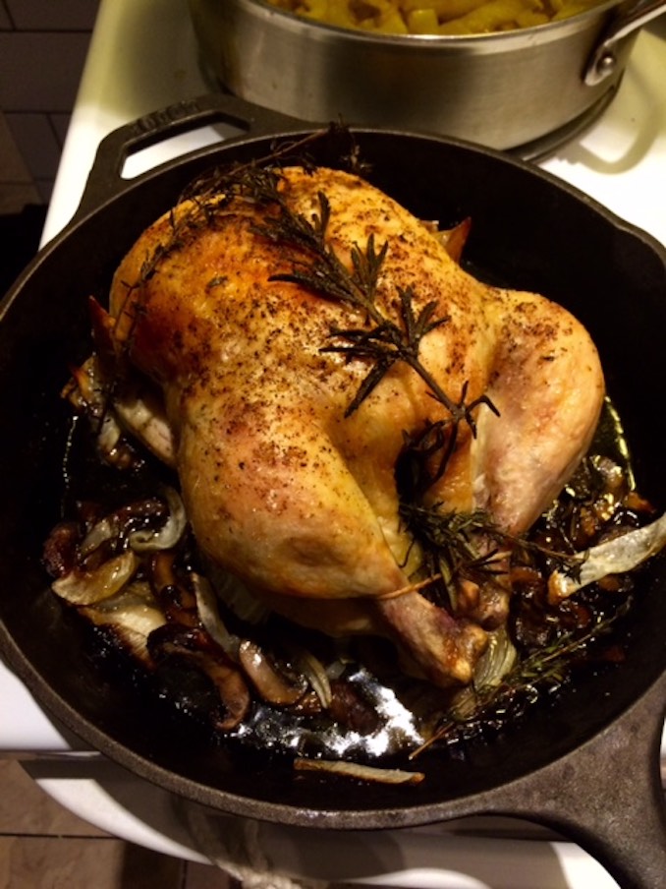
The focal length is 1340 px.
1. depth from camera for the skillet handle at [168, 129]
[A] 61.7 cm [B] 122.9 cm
A
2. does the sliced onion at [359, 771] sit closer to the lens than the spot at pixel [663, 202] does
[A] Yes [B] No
A
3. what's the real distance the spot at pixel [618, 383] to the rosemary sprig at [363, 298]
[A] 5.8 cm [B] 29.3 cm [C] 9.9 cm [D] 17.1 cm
D
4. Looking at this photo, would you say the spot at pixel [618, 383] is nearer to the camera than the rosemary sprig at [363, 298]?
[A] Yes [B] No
B
